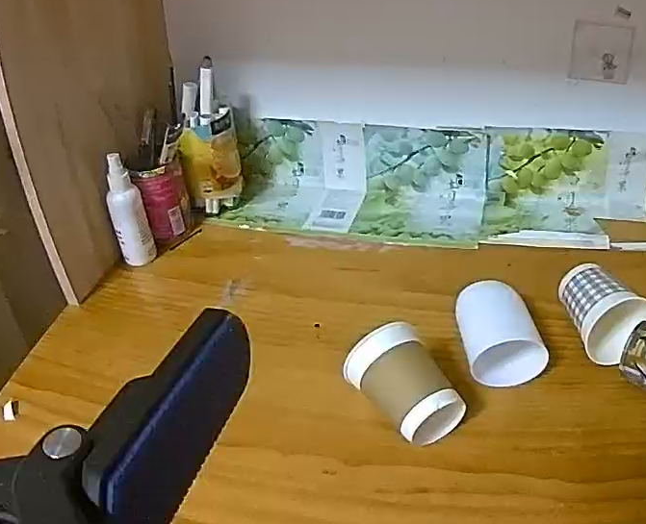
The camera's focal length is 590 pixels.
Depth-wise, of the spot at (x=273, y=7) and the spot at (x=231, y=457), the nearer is the spot at (x=231, y=457).
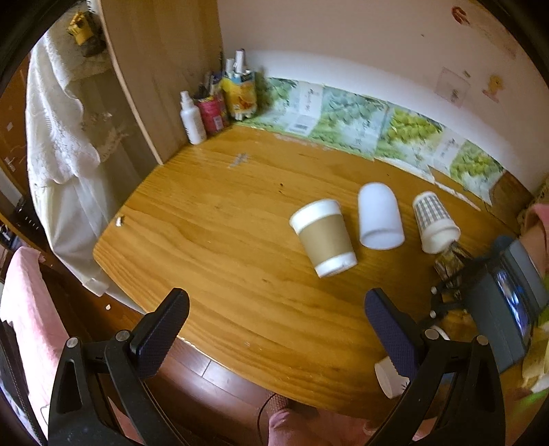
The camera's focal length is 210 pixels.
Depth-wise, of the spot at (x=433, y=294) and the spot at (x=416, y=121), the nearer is the spot at (x=433, y=294).
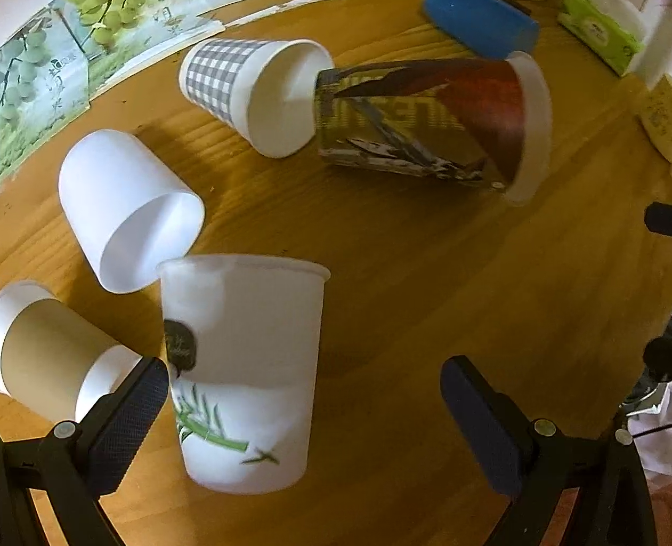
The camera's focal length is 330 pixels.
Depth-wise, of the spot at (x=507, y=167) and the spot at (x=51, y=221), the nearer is the spot at (x=507, y=167).
